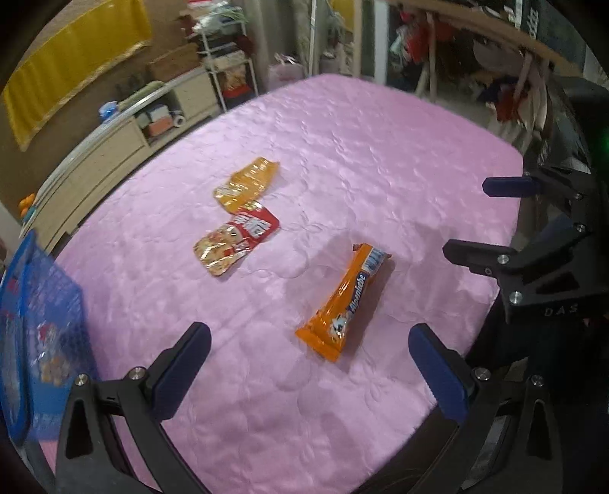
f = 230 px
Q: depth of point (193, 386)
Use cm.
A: 16.3 cm
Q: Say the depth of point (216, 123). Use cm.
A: 41.2 cm
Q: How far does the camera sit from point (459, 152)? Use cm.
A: 29.8 cm
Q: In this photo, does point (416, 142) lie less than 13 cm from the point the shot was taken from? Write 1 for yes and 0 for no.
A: 0
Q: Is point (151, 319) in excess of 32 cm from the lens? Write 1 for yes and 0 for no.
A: 0
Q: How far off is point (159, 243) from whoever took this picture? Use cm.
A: 25.2 cm
